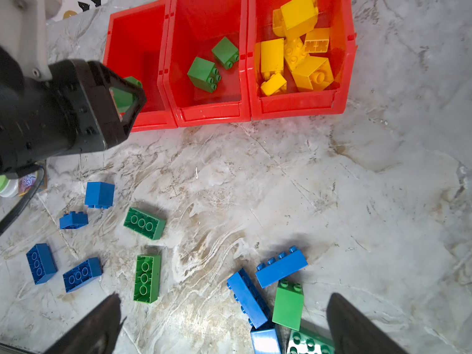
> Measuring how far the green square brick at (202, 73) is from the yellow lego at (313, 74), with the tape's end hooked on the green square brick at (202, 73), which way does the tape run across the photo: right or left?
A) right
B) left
A
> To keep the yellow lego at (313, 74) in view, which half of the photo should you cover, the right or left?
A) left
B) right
A
